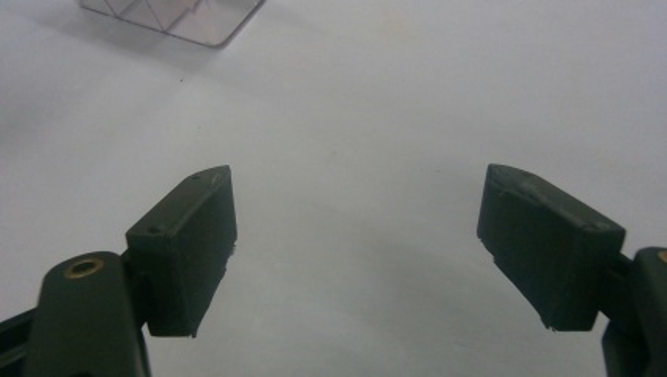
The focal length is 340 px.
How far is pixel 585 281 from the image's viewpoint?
68 millimetres

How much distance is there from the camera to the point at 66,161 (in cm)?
17.4

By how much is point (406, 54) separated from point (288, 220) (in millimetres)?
118

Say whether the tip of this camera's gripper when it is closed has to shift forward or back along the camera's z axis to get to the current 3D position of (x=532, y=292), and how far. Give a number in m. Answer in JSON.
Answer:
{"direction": "back", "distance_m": 0.033}

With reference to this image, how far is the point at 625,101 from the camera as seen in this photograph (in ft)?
0.551

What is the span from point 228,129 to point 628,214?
7.28 inches

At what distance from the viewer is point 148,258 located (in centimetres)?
6.7

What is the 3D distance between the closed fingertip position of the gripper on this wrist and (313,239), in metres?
0.040

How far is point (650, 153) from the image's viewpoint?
15.4 centimetres

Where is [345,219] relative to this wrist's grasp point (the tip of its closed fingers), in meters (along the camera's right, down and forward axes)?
(-0.003, 0.007, 0.037)

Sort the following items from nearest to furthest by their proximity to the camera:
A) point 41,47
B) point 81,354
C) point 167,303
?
1. point 81,354
2. point 167,303
3. point 41,47

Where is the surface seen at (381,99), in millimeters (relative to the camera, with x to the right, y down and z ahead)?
(25, -46, 179)

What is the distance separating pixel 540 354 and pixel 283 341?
92mm

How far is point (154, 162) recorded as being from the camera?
0.170 meters

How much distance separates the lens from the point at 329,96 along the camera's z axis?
183 millimetres

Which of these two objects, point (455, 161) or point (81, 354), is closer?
point (81, 354)

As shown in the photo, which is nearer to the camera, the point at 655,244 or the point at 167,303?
the point at 167,303

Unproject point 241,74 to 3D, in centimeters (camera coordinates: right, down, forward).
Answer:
(-5.2, -6.5, 19.5)

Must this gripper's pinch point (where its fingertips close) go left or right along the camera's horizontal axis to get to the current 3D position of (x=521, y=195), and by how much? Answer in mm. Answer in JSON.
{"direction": "right", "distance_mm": 35}

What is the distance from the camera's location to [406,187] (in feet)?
0.506

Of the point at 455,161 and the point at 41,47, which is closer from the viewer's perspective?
the point at 455,161

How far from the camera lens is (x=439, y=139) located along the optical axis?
16.5 cm

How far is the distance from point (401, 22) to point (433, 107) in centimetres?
6.8

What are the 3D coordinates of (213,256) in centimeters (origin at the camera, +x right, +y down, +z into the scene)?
(-2.9, 1.7, 8.4)

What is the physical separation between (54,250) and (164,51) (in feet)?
0.421

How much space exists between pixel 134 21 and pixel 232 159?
13.6 cm

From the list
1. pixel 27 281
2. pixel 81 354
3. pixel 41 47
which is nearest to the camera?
pixel 81 354
